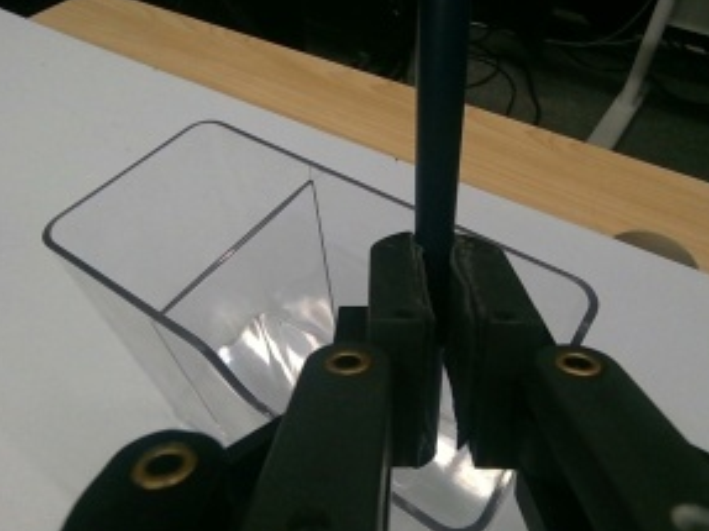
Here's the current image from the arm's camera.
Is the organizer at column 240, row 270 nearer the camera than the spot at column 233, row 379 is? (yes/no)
No
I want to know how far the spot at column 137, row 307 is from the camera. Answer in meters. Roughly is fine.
About 0.12 m
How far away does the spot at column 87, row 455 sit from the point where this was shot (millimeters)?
About 209 mm
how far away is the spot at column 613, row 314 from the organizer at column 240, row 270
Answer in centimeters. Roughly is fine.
About 17 cm
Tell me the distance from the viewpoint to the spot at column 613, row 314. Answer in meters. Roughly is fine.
About 0.23 m
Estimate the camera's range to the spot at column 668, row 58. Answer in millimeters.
About 1679 mm
